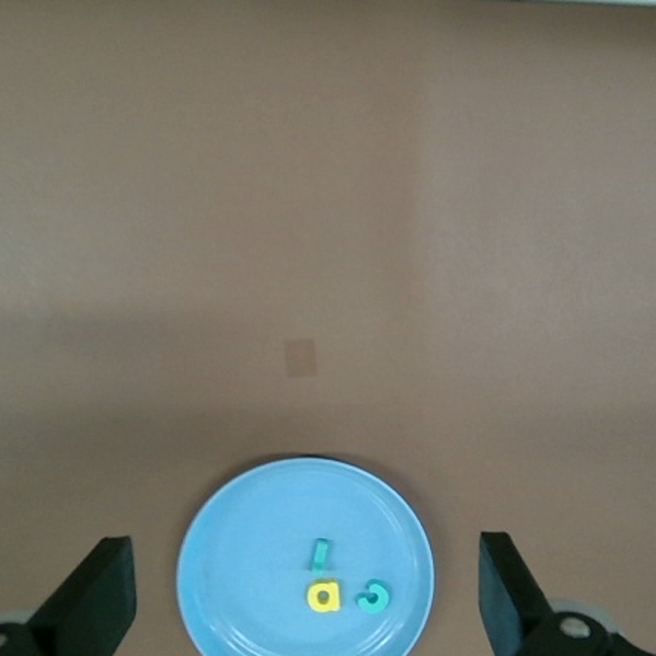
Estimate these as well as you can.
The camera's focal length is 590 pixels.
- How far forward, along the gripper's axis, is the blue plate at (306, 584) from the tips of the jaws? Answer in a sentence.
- For the fingertips to be even with the blue plate at (306, 584), the arm must advance 11.7 in.
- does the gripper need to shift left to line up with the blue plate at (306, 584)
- Yes
